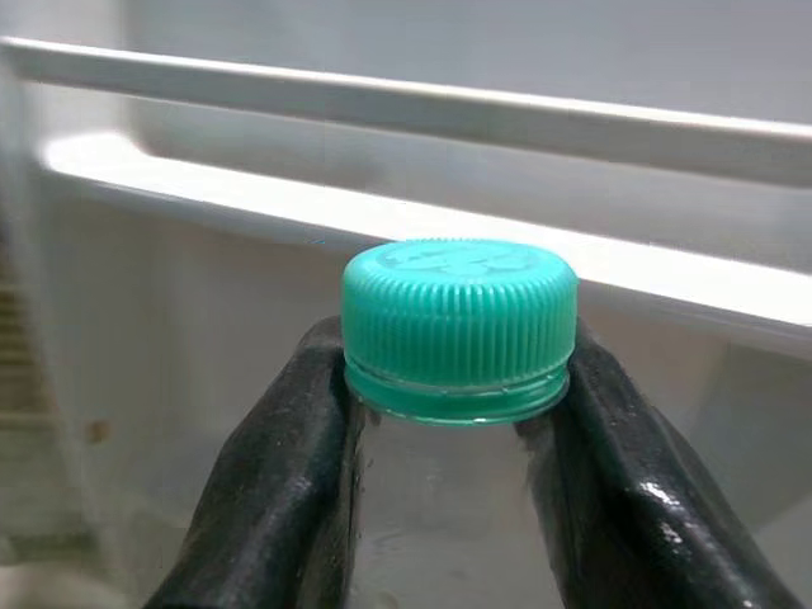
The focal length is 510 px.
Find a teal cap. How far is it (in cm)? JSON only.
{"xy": [459, 322], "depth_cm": 6.0}
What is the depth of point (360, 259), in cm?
7.4
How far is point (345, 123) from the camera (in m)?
0.184
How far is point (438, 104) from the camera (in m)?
0.164
